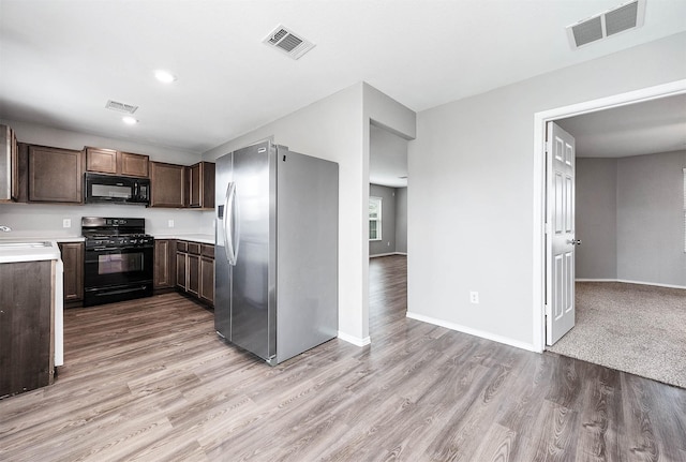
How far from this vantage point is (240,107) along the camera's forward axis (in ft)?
11.5

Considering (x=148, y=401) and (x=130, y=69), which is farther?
(x=130, y=69)

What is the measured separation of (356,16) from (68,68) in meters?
2.58

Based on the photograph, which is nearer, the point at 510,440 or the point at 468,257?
the point at 510,440

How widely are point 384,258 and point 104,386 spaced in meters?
8.08

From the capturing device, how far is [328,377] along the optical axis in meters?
2.25

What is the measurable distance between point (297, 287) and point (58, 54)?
271 centimetres

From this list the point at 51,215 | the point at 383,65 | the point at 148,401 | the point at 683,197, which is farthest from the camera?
the point at 683,197

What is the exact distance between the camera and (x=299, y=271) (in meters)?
2.64

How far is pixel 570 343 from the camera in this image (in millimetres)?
2840

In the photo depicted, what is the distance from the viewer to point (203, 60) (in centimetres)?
247

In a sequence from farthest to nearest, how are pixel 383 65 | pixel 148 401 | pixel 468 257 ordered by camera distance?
1. pixel 468 257
2. pixel 383 65
3. pixel 148 401

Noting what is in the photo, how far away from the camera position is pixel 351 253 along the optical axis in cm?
290

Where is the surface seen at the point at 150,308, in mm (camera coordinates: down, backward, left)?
(1048, -3973, 2612)

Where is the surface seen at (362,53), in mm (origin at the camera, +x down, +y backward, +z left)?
(-1418, -2332, -158)

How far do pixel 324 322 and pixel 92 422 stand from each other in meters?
1.74

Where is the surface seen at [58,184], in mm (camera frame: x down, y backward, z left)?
(-637, -4043, 3931)

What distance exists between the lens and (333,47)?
2.26 metres

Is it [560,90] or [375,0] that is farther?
[560,90]

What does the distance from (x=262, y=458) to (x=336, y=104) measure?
9.54 ft

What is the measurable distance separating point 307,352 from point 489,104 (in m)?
3.02

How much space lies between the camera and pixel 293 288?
2596mm

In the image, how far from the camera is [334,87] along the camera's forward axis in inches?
114
